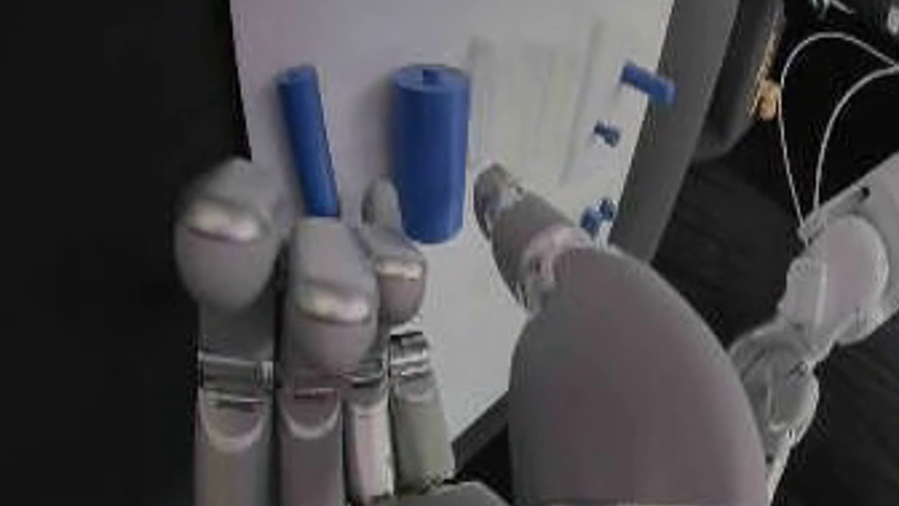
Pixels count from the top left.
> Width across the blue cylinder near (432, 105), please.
around 3.1 centimeters
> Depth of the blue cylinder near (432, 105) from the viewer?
around 13.2 centimeters
